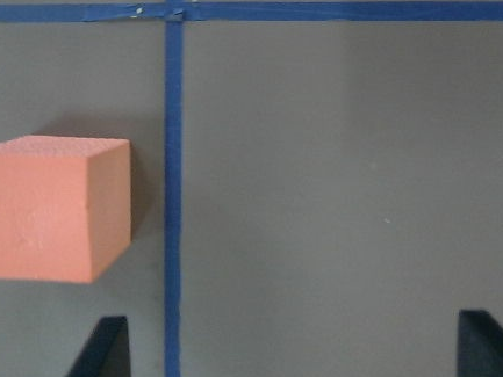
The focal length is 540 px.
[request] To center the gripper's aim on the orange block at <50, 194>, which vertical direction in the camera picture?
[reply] up
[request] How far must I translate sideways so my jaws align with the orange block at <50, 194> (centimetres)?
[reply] 10.5 left
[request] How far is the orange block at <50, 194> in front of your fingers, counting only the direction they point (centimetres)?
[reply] 9.0
